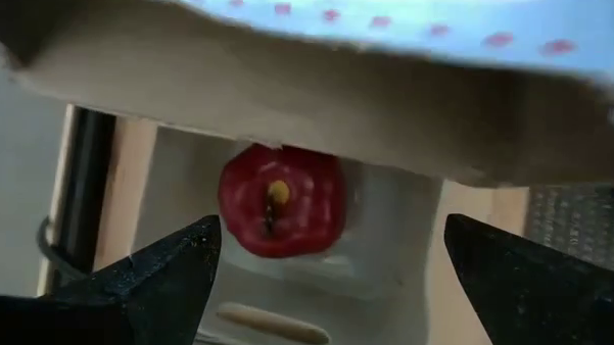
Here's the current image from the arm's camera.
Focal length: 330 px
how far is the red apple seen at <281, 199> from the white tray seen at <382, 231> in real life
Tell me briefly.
~3.8 inches

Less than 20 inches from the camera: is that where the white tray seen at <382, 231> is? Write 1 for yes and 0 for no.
1

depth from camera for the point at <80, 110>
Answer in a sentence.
I'd estimate 9.7 inches.

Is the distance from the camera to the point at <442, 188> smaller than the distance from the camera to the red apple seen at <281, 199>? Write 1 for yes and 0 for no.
0

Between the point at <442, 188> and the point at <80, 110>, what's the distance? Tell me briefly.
~10.5 inches

